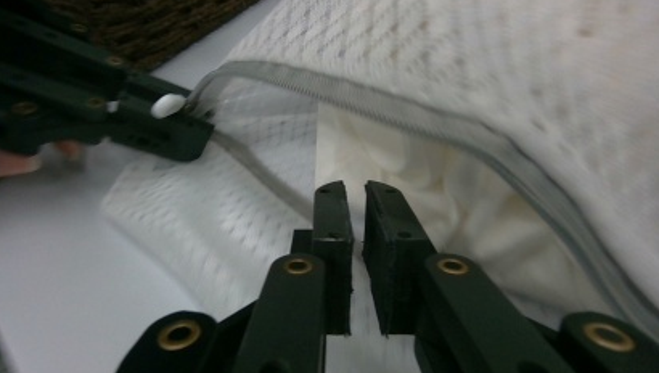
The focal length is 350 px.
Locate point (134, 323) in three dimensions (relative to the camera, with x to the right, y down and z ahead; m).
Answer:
(-0.074, 0.052, 0.130)

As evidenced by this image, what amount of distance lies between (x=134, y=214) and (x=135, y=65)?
10.8cm

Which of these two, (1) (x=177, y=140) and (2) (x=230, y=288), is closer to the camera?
(2) (x=230, y=288)

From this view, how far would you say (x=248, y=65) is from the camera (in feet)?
0.407

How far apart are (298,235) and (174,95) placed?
0.325 ft

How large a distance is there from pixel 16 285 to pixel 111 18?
143 mm

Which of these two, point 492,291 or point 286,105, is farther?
point 286,105

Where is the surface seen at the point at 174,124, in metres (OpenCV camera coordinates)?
(-0.067, -0.027, 0.150)

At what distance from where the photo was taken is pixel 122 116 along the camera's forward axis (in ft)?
0.460

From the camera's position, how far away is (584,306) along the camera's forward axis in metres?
0.092

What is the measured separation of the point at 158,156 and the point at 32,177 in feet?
0.227

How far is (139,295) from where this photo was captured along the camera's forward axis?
13.6cm

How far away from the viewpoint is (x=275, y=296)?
61 millimetres

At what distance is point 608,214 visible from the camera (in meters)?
0.088

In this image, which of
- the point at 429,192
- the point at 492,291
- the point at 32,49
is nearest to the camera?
the point at 492,291

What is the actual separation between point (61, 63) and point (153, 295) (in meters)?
0.107

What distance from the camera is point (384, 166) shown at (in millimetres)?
133

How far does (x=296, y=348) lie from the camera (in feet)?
0.164

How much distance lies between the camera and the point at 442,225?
4.44 inches

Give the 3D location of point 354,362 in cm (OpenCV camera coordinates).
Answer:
(0.7, 4.9, 9.6)

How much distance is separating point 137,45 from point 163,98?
0.091 metres

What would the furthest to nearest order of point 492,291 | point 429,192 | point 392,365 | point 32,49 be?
1. point 32,49
2. point 429,192
3. point 392,365
4. point 492,291
